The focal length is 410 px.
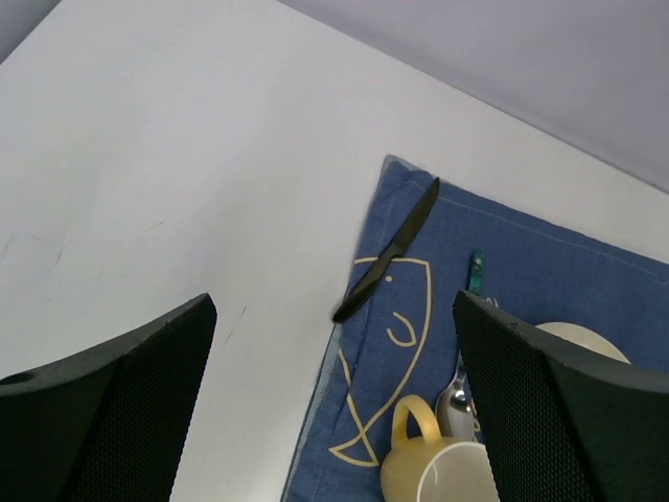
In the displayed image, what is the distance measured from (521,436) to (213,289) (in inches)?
12.72

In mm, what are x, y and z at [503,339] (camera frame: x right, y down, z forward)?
(43, 22, 106)

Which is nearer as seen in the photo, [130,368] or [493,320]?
[130,368]

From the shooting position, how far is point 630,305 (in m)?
0.49

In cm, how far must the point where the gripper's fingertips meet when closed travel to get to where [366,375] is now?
24.9

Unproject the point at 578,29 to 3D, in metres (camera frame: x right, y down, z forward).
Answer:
(0.263, -0.246, 0.443)

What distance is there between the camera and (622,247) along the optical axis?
52.3cm

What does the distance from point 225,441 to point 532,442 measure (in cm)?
30.7

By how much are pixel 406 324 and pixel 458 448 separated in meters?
0.13

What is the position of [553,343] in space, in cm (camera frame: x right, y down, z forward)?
(5.1, 2.1, 9.7)

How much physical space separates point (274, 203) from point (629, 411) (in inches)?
15.14

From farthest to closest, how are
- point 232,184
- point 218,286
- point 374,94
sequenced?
point 374,94 → point 232,184 → point 218,286

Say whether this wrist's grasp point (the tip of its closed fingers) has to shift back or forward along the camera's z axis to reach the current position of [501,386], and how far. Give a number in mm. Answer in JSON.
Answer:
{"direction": "back", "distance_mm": 41}

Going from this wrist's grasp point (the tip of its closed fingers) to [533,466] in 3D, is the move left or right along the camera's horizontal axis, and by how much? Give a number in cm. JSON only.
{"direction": "right", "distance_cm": 4.6}

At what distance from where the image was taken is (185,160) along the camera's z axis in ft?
1.35

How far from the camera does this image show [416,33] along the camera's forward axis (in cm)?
50.6

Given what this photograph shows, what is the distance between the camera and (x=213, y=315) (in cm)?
15.0

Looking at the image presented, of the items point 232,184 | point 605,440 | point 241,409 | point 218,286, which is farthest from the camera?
point 232,184

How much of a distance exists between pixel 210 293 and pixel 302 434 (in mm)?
151

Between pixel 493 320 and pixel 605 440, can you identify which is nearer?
pixel 605 440

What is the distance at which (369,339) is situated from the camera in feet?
1.28

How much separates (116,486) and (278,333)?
11.71 inches

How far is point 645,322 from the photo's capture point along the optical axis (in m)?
0.49

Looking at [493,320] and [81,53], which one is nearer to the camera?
[493,320]

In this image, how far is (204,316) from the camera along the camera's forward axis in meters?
0.14

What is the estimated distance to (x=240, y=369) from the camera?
14.25 inches

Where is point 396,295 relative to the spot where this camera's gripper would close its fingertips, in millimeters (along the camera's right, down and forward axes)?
(62, 24, 269)
